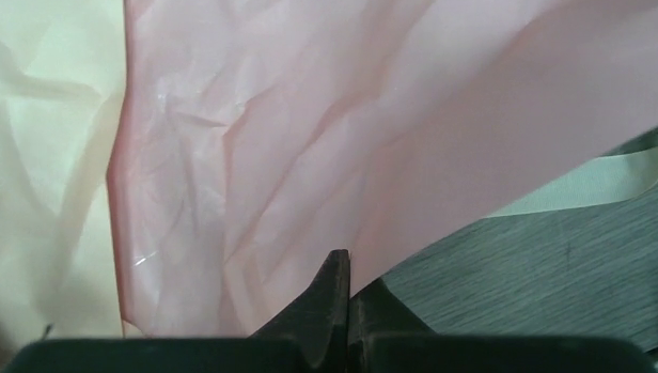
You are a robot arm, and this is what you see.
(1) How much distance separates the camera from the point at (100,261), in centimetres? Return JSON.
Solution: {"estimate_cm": 24.3}
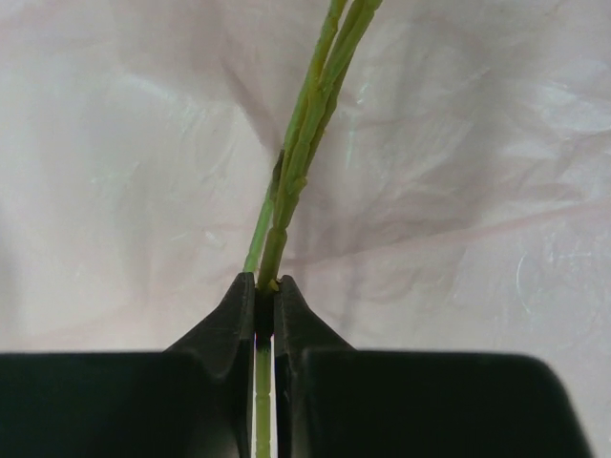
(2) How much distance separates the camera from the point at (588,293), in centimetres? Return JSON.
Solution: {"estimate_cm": 16.6}
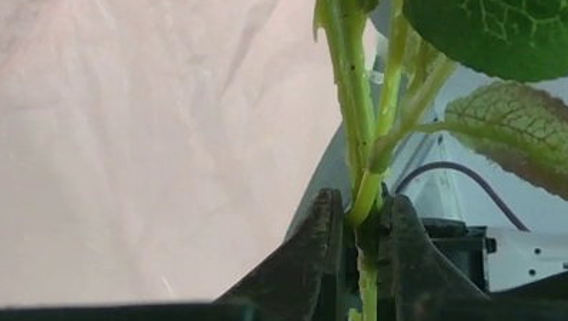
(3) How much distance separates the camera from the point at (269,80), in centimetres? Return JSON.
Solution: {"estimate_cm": 51.8}
